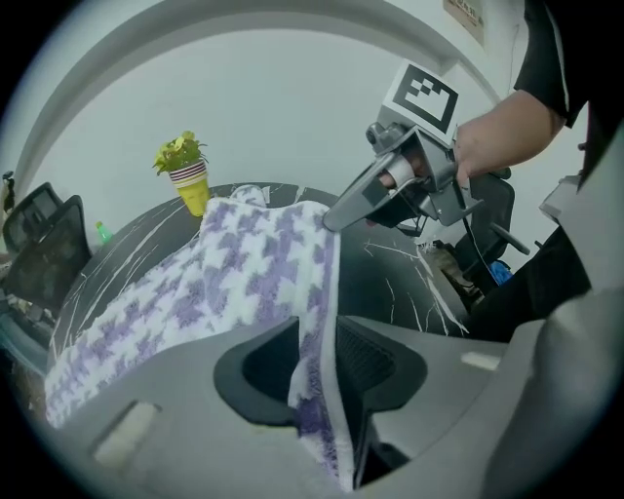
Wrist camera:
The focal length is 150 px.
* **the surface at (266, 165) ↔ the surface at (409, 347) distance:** 77.8 cm
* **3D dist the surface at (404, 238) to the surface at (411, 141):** 18.9 cm
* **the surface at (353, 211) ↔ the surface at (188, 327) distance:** 22.0 cm
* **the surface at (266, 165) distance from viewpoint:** 64.1 cm
